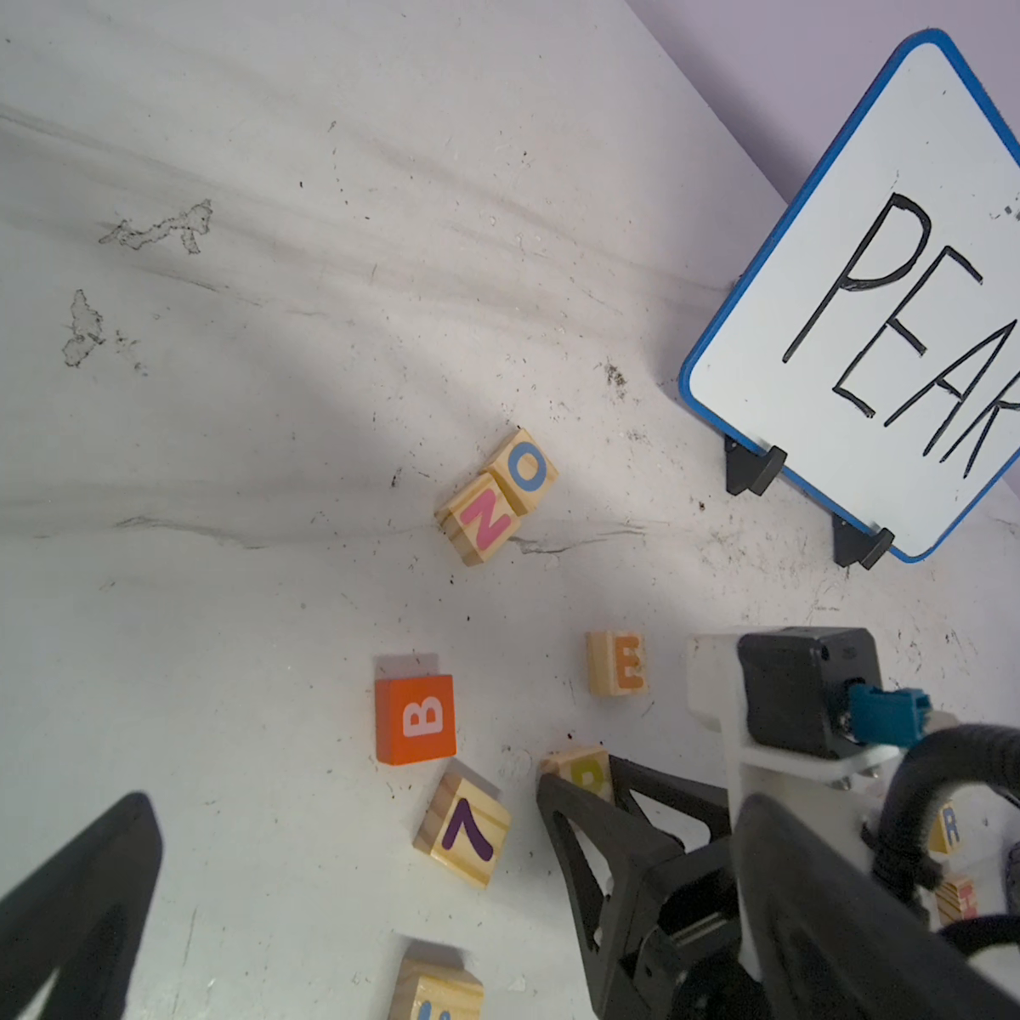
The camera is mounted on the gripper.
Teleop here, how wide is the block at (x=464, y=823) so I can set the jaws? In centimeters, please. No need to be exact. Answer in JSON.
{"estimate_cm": 3}
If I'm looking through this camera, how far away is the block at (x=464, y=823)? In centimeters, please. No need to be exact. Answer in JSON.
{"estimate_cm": 23}
